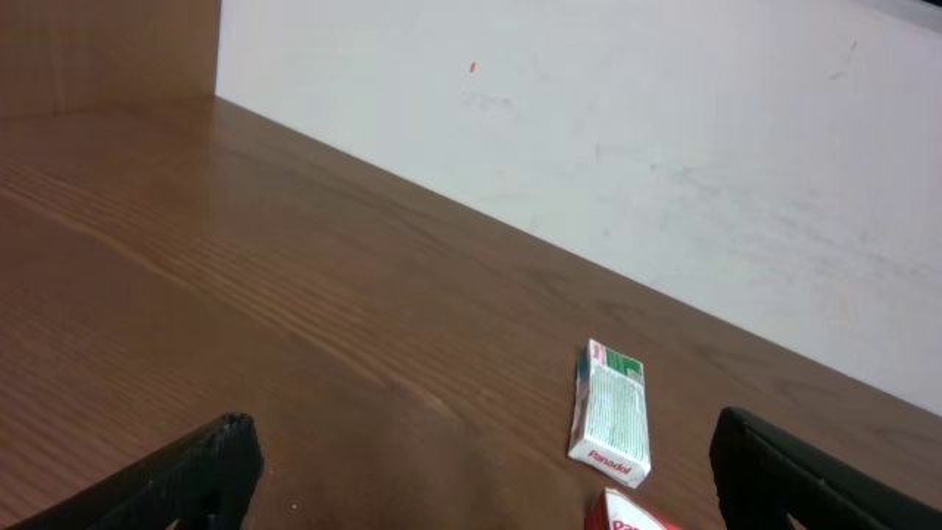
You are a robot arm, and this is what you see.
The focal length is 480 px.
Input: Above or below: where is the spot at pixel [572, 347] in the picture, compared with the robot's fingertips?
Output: The spot at pixel [572, 347] appears above the robot's fingertips in the picture.
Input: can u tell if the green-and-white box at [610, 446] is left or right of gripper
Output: Right, that's it.
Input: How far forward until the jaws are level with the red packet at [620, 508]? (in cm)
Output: That'd be 11 centimeters.
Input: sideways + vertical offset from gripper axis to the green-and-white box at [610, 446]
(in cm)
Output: Shift 9 centimeters to the right and 17 centimeters down.
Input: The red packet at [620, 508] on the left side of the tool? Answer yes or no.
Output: no
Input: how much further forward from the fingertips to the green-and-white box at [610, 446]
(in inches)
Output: Approx. 6 inches.
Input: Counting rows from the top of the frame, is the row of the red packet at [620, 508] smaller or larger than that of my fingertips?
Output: The row number is larger for the red packet at [620, 508].
